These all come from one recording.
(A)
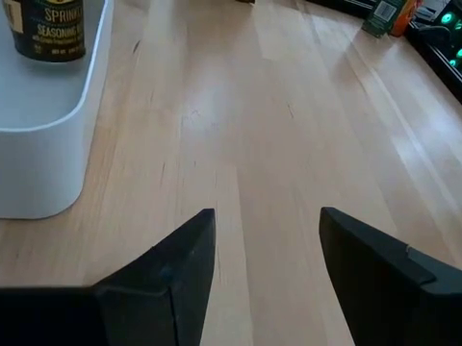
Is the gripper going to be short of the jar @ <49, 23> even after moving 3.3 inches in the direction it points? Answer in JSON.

{"answer": true}

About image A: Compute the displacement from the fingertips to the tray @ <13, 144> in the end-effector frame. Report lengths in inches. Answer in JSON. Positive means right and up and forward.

{"right_in": -4.1, "up_in": 0.8, "forward_in": 1.3}

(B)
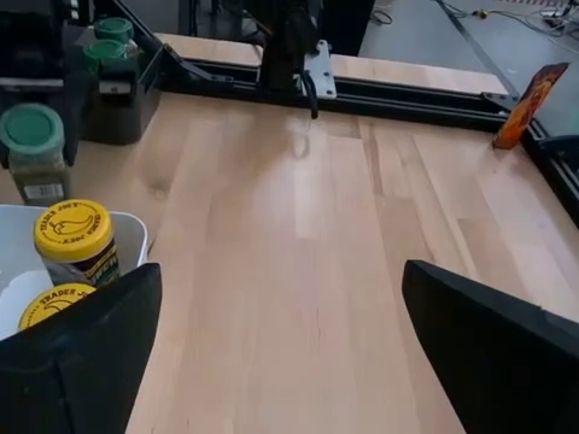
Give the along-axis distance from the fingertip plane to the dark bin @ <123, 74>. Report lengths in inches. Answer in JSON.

{"answer_in": 12.9}

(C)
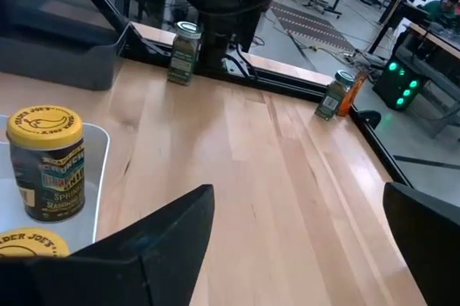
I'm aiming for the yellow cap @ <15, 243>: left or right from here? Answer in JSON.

{"answer": "left"}

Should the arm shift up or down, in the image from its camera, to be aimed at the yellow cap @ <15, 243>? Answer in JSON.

{"answer": "down"}

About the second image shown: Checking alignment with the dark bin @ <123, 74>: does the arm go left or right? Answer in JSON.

{"answer": "left"}

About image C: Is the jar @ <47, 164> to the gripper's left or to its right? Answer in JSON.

{"answer": "left"}

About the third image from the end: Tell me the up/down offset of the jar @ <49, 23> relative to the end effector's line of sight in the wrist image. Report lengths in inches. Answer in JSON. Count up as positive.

{"up_in": 3.0}

